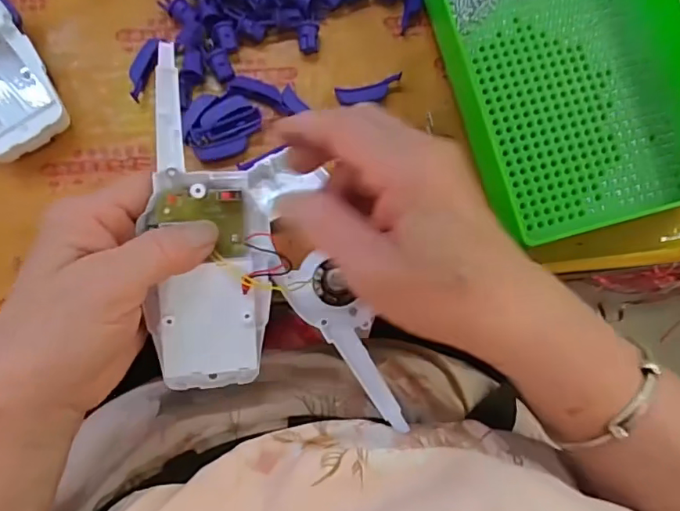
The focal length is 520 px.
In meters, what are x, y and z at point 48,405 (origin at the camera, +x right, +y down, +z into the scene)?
(-0.119, 0.062, 0.213)

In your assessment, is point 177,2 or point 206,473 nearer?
point 206,473

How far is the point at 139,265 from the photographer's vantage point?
22.0cm

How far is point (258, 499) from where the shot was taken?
23.4 centimetres

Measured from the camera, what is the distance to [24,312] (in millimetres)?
206

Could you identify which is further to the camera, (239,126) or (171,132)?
(239,126)

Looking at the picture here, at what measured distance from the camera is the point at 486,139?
11.83 inches

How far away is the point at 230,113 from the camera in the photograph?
0.316m

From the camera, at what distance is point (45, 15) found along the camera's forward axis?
1.076ft

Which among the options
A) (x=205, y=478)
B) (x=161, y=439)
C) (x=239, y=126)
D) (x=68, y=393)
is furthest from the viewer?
(x=239, y=126)

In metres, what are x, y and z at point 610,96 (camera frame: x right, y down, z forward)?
(0.173, -0.101, 0.333)

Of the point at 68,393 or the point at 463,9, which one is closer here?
the point at 68,393

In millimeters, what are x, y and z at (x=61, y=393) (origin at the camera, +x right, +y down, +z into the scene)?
(-115, 57, 215)

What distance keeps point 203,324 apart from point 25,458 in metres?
0.091

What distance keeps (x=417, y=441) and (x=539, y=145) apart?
197 mm

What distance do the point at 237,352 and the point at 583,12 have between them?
307 mm

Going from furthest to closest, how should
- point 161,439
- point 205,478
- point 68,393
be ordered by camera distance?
point 161,439 → point 205,478 → point 68,393

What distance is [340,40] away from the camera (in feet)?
1.110

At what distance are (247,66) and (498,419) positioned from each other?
27.1cm

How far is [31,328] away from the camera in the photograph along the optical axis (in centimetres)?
20.3

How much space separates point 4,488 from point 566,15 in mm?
402

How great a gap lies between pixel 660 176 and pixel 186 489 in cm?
33.0

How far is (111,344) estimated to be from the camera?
0.720 ft
